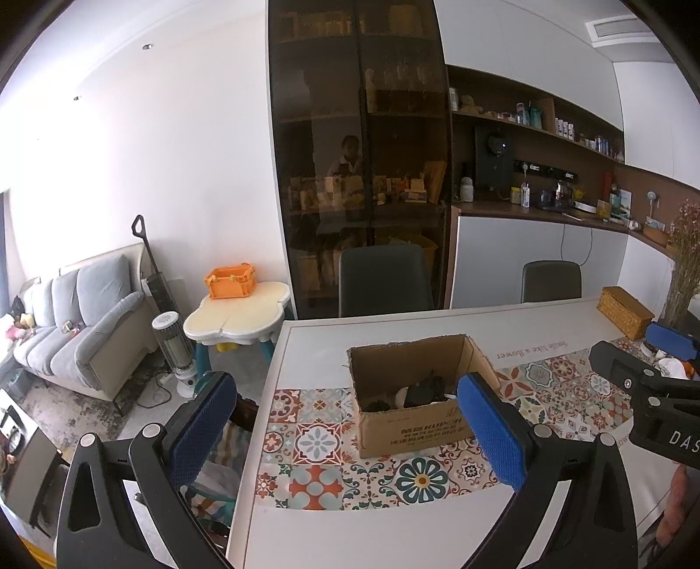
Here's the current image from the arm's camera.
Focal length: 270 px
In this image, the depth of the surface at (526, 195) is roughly 1253 millimeters.
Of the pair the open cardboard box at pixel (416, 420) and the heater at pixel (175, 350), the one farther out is the heater.
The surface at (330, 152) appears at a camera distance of 1133 millimeters.
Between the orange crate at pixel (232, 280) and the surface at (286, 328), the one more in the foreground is the surface at (286, 328).
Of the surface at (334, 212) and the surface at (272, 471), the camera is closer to the surface at (272, 471).
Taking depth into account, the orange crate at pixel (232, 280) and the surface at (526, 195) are 1828 millimeters apart.
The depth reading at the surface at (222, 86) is 1146 millimeters.
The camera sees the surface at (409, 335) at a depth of 735 millimeters.
